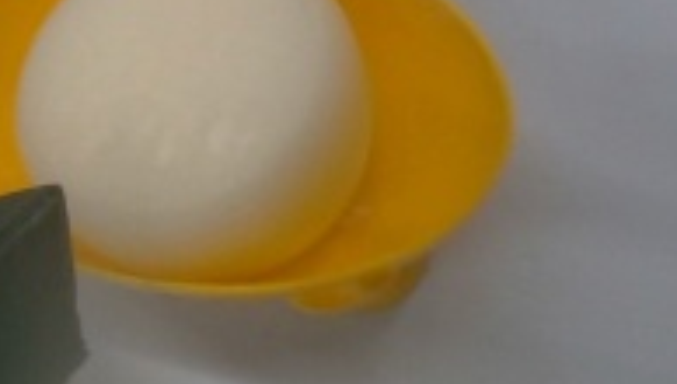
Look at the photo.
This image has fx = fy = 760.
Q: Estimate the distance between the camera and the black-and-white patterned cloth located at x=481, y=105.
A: I can't find the black-and-white patterned cloth in this picture.
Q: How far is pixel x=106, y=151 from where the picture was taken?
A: approx. 0.134m
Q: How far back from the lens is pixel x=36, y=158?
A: approx. 0.142m
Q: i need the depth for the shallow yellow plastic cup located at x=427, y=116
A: approx. 0.150m
